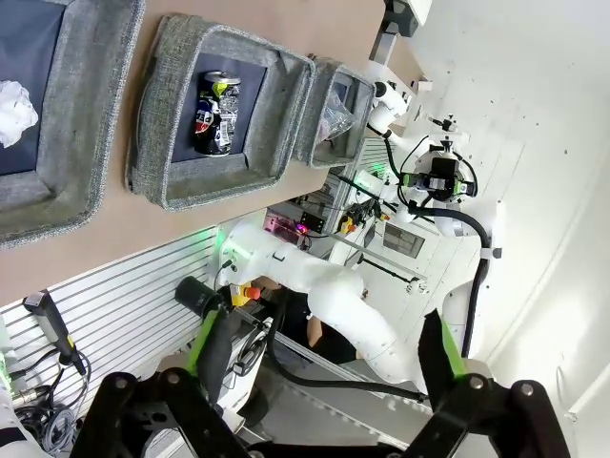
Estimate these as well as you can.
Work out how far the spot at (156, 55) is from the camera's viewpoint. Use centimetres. 31.5 cm
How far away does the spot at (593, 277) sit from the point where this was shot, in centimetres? 207.4 cm
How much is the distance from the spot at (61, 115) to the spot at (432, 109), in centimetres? 333.8 cm
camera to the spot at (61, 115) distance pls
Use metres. 0.257 m
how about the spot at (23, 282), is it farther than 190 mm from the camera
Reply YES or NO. YES
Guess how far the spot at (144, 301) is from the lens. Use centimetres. 73.9 cm
